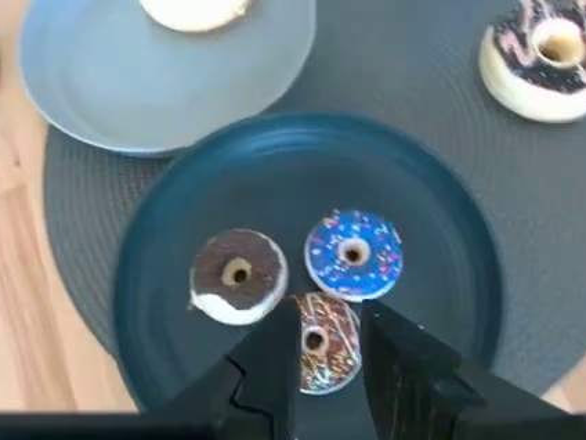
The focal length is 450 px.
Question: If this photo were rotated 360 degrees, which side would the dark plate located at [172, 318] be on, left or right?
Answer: left

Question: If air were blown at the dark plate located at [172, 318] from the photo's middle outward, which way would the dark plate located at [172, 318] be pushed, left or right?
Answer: left

